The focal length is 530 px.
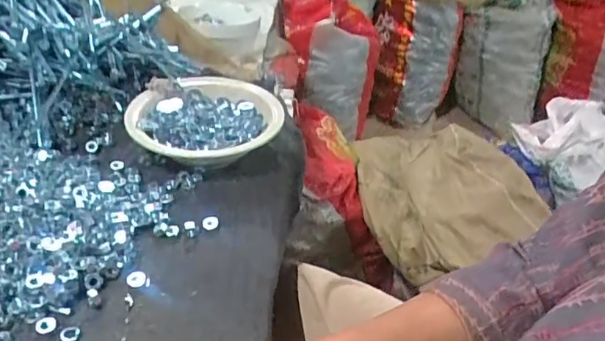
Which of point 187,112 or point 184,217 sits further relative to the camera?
point 187,112

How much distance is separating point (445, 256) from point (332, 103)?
61.1 cm

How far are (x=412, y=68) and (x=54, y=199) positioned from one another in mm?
1470

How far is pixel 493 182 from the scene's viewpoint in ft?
2.54

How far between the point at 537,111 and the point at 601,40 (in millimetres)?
304

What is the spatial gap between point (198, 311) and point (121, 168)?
211 mm

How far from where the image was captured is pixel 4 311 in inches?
15.49

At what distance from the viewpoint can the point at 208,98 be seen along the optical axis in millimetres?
665

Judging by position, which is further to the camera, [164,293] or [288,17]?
[288,17]

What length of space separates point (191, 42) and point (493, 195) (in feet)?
1.63

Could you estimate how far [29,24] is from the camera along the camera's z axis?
0.59m

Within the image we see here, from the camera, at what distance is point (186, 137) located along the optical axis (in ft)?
1.93

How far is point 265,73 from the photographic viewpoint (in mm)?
848

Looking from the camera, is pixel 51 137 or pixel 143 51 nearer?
pixel 51 137

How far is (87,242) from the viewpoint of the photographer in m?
0.45

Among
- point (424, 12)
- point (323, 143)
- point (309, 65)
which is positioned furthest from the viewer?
point (424, 12)

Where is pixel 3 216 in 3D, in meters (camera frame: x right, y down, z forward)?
(-0.247, 0.038, 0.437)

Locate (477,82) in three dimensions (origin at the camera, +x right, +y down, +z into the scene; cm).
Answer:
(60.5, -30.3, 182.4)

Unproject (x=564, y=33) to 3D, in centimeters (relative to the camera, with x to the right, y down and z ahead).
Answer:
(88.2, -46.1, 178.0)

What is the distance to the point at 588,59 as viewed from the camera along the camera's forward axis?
1.79 meters

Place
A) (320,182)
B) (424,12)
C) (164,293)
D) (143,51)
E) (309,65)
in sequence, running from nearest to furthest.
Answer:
1. (164,293)
2. (143,51)
3. (320,182)
4. (309,65)
5. (424,12)

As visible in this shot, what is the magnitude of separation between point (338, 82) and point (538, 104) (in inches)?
36.35

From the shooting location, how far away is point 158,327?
40.5 cm
